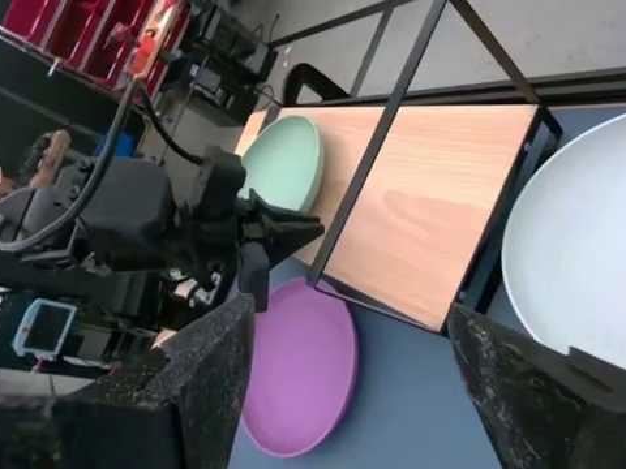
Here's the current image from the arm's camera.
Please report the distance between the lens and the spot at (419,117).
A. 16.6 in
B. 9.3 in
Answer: A
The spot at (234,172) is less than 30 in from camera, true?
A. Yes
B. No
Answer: A
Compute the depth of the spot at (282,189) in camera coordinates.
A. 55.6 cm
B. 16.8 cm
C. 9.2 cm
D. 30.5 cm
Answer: A
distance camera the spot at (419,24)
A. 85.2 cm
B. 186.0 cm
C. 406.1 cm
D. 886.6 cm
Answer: B
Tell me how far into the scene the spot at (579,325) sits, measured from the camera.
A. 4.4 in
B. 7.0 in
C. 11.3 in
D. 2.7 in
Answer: C
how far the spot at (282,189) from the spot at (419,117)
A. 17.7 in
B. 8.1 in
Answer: B
